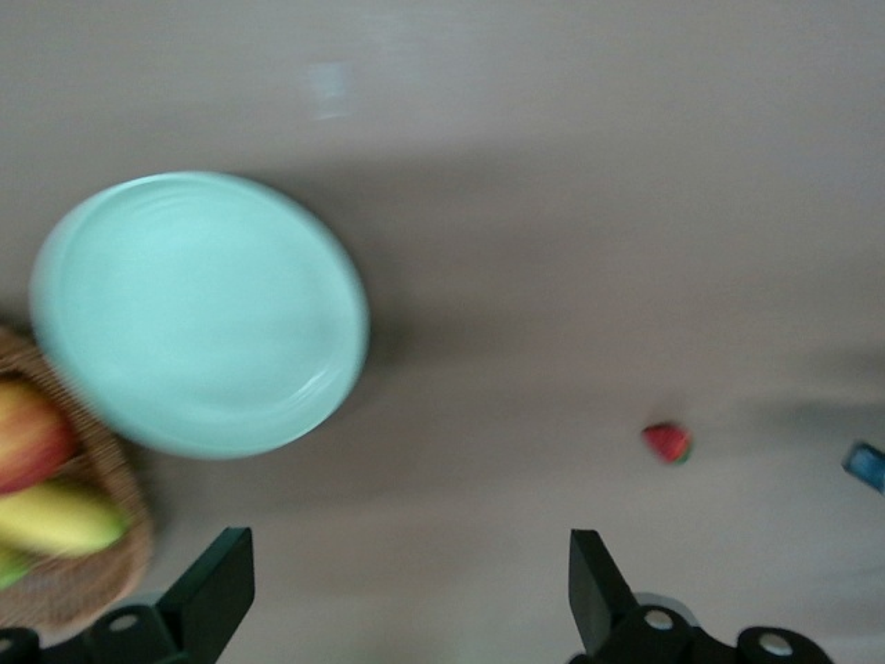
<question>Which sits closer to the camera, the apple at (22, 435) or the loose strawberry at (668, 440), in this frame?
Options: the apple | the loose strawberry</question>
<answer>the apple</answer>
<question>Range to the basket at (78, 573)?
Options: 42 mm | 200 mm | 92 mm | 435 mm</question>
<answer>435 mm</answer>
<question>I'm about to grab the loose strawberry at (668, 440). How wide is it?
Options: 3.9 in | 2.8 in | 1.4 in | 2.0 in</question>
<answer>1.4 in</answer>
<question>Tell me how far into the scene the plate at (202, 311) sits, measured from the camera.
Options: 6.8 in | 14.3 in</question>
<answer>14.3 in</answer>
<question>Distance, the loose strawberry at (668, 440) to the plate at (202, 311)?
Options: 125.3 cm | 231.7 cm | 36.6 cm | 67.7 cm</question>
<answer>36.6 cm</answer>
